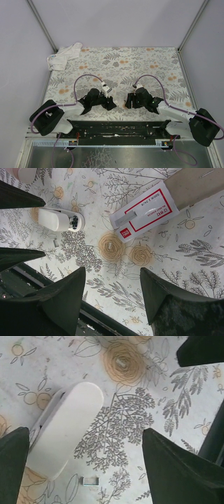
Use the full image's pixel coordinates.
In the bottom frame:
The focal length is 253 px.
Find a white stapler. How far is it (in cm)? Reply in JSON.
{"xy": [67, 431], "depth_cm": 14.9}
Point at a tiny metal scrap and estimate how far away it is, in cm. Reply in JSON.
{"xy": [91, 481], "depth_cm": 18.9}
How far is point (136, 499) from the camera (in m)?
0.201
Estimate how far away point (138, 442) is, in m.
0.210
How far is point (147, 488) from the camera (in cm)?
20.6
